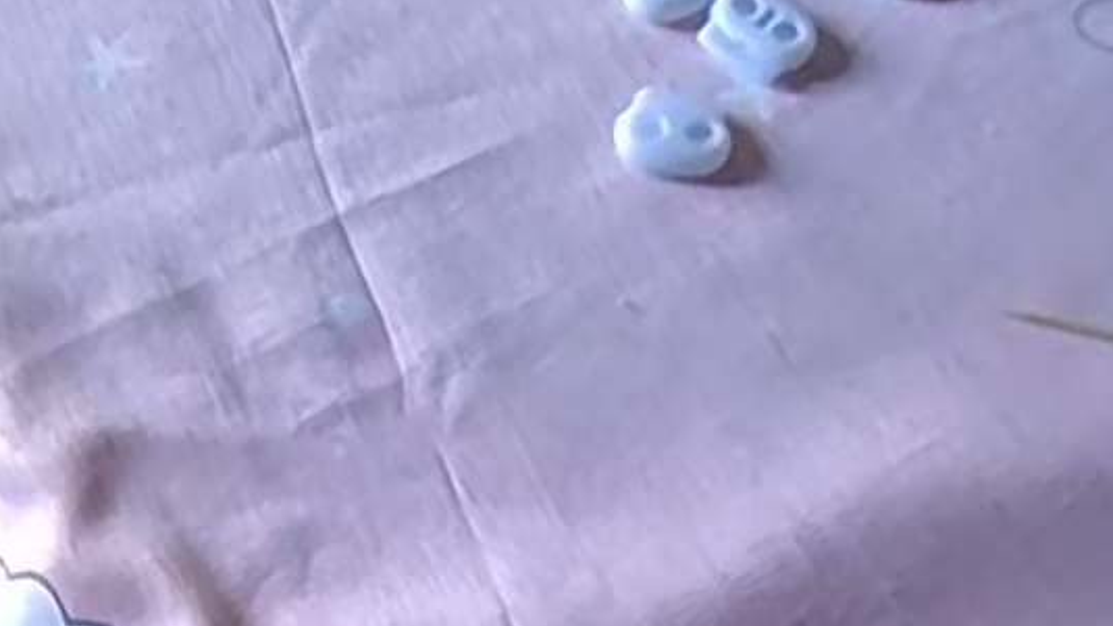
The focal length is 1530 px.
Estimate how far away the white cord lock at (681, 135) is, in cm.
30.3
